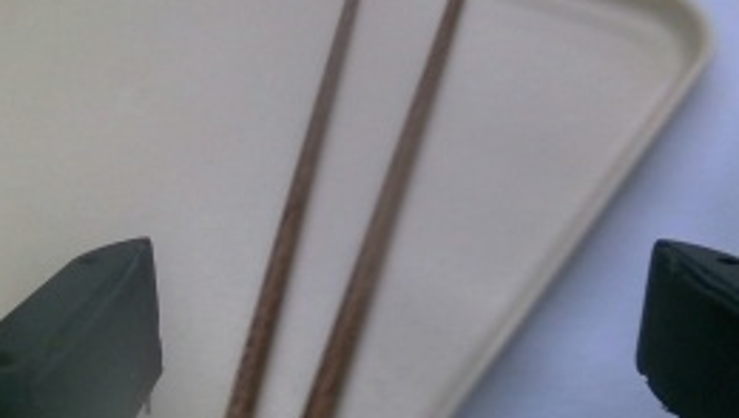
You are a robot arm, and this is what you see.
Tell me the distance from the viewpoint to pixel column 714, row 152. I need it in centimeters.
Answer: 19.4 cm.
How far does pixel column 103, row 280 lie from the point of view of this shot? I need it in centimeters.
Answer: 8.2 cm.
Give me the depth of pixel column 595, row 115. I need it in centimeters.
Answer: 20.8 cm.
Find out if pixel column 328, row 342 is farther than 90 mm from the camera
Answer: Yes.
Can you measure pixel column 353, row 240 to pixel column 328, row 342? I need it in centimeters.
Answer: 3.5 cm.
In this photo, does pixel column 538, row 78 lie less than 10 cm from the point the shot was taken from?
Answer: No.
